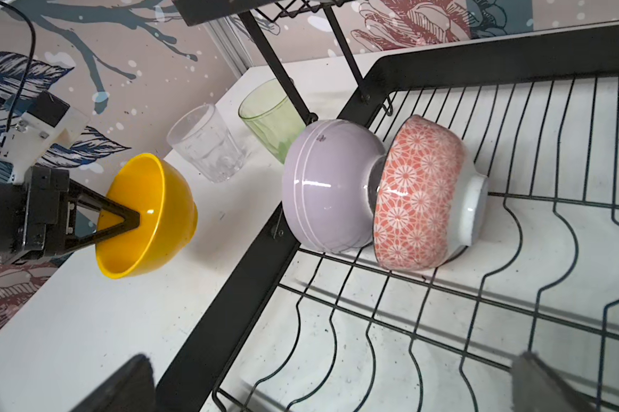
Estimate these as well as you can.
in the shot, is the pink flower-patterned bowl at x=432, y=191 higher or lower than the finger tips Higher
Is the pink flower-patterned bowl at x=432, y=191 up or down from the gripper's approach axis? Down
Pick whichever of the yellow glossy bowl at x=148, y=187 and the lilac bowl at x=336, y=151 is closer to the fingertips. The lilac bowl
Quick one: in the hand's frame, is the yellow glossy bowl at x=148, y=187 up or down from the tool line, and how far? 0.105 m down
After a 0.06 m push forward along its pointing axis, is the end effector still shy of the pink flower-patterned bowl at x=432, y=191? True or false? True
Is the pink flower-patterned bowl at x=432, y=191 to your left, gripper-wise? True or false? False
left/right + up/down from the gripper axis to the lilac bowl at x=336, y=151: 0.006 m right, 0.030 m down
